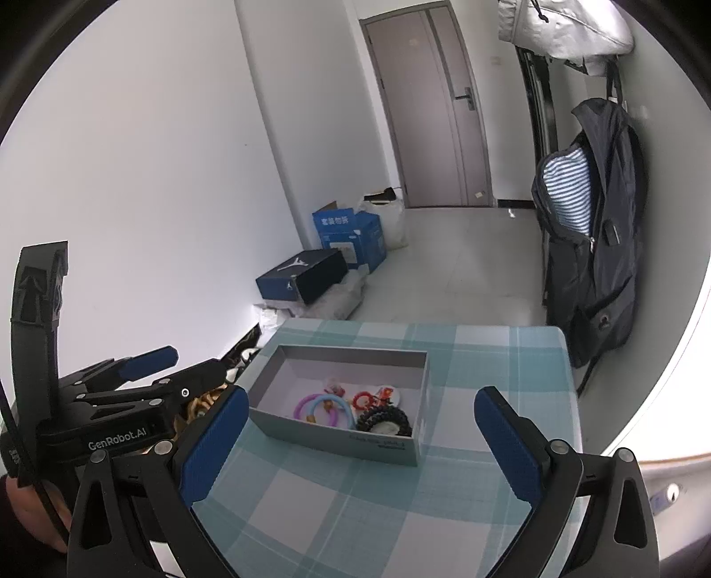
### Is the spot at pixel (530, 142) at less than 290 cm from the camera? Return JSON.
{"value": true}

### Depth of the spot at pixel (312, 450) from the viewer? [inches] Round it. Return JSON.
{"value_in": 10}

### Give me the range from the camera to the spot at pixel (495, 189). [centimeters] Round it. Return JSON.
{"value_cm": 201}

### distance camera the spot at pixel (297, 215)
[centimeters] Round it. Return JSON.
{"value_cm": 139}

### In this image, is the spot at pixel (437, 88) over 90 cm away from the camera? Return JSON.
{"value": true}

